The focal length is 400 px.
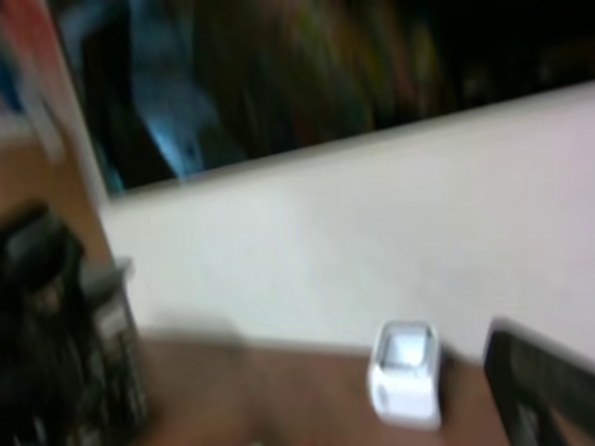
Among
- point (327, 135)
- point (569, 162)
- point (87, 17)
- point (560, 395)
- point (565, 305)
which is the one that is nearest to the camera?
point (560, 395)

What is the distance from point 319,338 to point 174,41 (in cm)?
67.0

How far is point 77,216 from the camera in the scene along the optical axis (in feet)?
3.58

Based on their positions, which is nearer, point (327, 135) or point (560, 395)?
point (560, 395)

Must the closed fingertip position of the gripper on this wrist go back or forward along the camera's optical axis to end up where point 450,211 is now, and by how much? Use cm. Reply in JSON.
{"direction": "forward", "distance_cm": 49.2}

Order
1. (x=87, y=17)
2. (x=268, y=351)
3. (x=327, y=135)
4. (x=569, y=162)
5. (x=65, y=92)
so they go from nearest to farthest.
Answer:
(x=569, y=162) < (x=327, y=135) < (x=268, y=351) < (x=87, y=17) < (x=65, y=92)

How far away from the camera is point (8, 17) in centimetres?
98.1

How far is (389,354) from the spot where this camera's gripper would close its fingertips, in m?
0.52

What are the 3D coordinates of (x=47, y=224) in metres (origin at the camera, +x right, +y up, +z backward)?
(-0.206, -0.002, -0.317)

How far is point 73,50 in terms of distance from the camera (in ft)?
3.23

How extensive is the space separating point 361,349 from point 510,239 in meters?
0.31

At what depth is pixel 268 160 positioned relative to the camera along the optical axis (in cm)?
75.7

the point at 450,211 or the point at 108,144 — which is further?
the point at 108,144

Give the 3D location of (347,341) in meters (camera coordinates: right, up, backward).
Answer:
(0.092, -0.219, -0.751)

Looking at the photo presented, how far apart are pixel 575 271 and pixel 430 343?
0.666 feet

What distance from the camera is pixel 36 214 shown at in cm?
32.2

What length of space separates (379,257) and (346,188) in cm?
12.3

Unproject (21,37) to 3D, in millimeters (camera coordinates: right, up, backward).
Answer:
(-725, 488, -1001)

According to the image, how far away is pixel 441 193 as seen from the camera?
586 mm

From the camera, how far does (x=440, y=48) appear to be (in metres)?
0.58

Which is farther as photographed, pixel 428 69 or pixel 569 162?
pixel 428 69

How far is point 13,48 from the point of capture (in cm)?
99.1

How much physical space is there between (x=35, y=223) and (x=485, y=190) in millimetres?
527

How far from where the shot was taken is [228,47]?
0.75m

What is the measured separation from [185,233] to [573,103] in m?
0.72

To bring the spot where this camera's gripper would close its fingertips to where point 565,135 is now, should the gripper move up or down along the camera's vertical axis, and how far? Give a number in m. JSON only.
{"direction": "up", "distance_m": 0.138}

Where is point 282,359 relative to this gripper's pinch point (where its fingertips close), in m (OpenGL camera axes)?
(-0.023, -0.221, -0.656)
